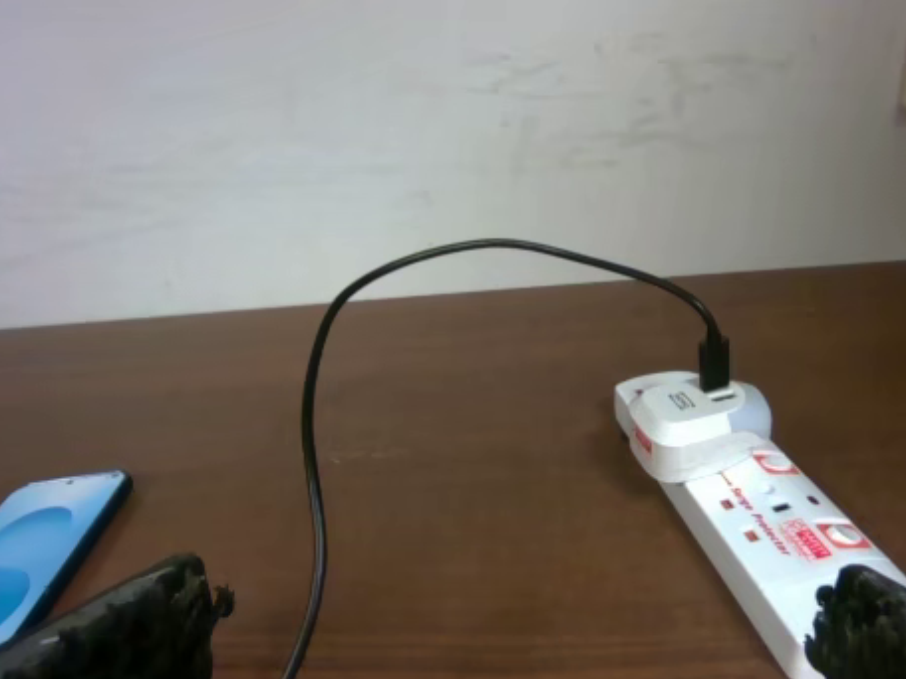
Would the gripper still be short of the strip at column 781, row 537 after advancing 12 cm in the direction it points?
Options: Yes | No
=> Yes
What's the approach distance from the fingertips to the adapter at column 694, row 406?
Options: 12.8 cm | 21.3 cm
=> 21.3 cm
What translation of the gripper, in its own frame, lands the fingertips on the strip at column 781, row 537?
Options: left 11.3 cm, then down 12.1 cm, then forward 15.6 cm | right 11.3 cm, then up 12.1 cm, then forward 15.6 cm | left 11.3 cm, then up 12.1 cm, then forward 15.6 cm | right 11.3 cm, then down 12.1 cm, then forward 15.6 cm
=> right 11.3 cm, then down 12.1 cm, then forward 15.6 cm
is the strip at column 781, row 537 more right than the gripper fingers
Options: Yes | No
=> Yes
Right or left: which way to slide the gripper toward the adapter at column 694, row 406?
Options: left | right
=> right
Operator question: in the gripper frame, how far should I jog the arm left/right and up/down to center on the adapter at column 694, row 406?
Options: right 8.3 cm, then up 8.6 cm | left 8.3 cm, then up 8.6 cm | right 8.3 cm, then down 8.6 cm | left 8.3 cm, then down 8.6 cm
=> right 8.3 cm, then down 8.6 cm
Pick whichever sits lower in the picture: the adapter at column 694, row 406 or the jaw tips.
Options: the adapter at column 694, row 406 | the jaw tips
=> the jaw tips
